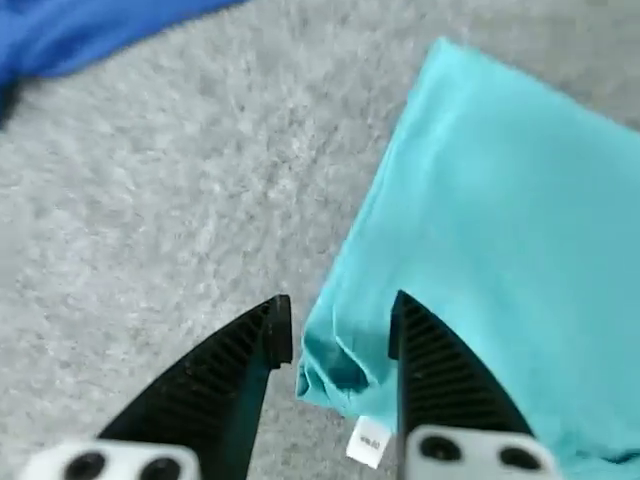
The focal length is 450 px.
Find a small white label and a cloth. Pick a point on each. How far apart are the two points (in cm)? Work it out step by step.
Small white label: at (370, 440), depth ≈ 19.9 cm
Cloth: at (330, 365), depth ≈ 17.5 cm
Offset in the image plane ≈ 4.4 cm
Depth offset = 19.9 - 17.5 = 2.4 cm
Total distance = √(offset in the image plane² + depth offset²) = √(4.4² + 2.4²) = 5.0 cm
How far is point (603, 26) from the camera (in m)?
0.153
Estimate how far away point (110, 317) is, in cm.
18.3
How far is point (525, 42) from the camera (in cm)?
15.4
